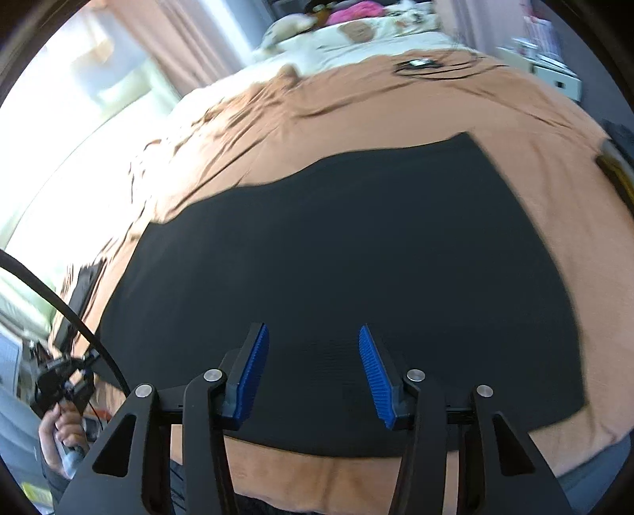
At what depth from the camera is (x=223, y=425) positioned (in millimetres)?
63

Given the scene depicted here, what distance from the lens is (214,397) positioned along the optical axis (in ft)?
0.226

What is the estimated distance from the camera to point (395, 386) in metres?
0.073

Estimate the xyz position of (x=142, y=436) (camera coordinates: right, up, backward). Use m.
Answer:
(-0.047, -0.047, -0.045)

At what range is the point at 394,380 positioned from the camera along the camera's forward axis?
0.075 m

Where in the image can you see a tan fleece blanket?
(547, 221)

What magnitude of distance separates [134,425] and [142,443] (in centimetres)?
1.4

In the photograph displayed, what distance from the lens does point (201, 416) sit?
2.21 inches

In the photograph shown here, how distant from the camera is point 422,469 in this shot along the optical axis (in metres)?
0.039

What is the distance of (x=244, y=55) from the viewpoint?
1.225 metres

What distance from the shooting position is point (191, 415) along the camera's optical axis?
0.183 ft

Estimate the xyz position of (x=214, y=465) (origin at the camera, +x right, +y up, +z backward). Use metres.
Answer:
(-0.023, -0.046, -0.041)
